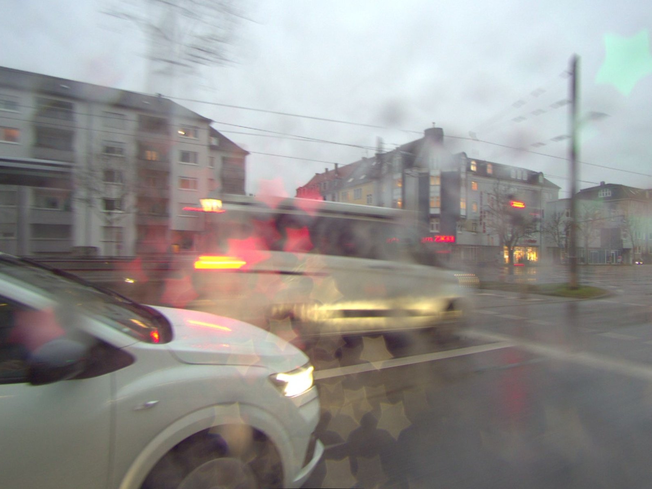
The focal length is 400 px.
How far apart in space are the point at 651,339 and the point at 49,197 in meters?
47.8

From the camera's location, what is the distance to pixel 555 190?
76.7m

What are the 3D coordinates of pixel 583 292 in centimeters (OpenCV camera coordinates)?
(887, 158, 1394)

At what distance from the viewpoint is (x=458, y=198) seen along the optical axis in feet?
199

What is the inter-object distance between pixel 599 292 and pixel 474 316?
10521 mm

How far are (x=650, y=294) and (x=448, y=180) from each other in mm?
27825

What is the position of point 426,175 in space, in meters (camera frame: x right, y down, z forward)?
(14.94, -9.79, 59.83)

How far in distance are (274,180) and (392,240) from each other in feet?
6.68

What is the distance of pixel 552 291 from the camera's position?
14.6m

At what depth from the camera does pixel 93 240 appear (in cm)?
3730

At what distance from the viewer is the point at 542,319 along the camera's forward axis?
8535 millimetres

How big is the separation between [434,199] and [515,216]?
4709 cm

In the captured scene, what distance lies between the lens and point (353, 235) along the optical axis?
5532mm

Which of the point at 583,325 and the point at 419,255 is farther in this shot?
the point at 583,325

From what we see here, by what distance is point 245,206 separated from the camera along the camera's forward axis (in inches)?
193

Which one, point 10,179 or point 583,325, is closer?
point 10,179

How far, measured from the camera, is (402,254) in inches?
235

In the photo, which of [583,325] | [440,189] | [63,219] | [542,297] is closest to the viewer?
[583,325]

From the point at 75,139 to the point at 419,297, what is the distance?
40.4 m

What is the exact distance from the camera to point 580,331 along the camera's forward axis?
283 inches

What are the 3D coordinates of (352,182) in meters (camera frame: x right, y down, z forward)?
(4.90, -11.00, 73.93)

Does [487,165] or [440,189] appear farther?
[487,165]

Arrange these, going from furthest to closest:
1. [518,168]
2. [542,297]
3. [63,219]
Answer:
[518,168] → [63,219] → [542,297]
